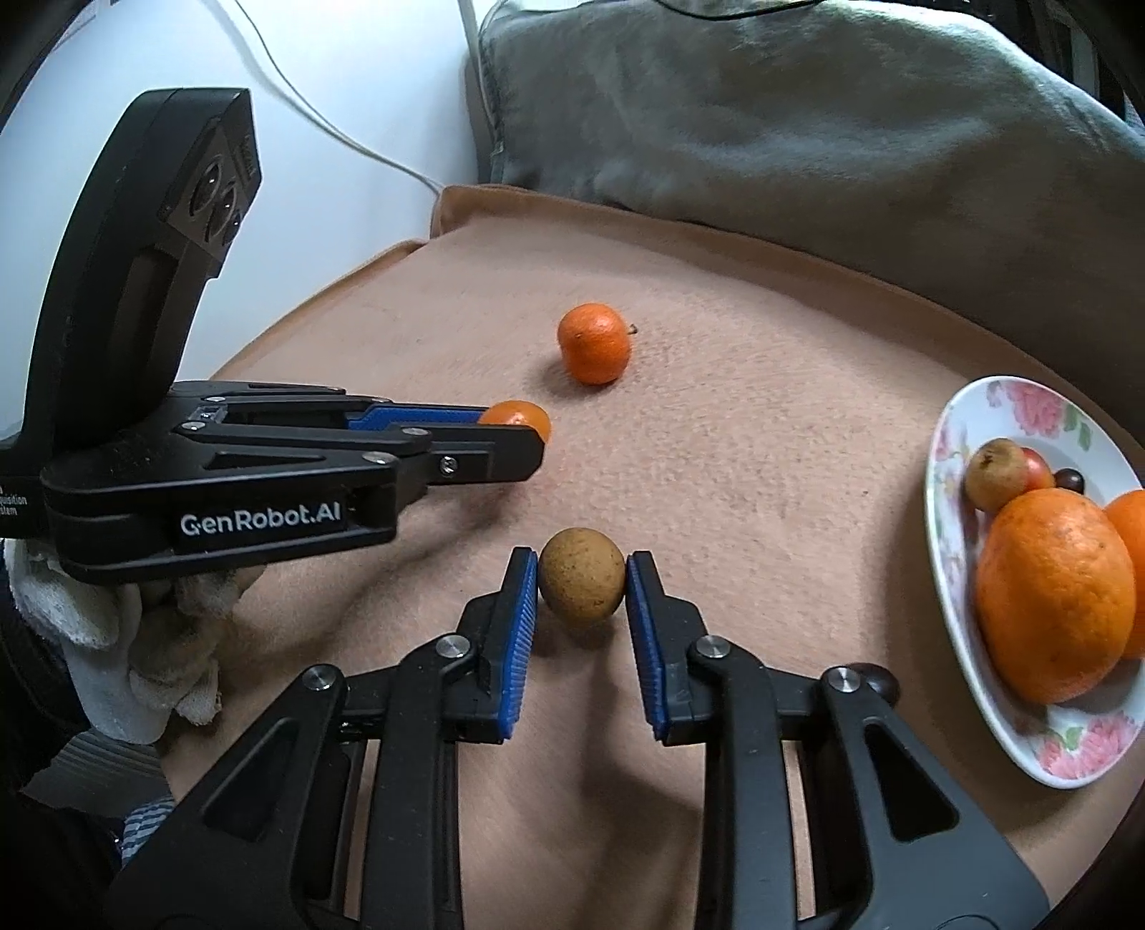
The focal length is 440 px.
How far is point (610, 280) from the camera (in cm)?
25.8
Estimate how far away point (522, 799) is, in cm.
9.7
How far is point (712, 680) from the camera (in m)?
0.070
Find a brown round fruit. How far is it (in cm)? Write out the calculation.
Position in the image: (582, 563)
Edges: (548, 542), (615, 610)
Size in pixels = √((615 - 548)² + (610 - 542)²) = 95 px
True size ≈ 2.6 cm
Distance from the camera = focal length × true size / size in pixels = 440 × 2.6 / 95 = 12.0 cm
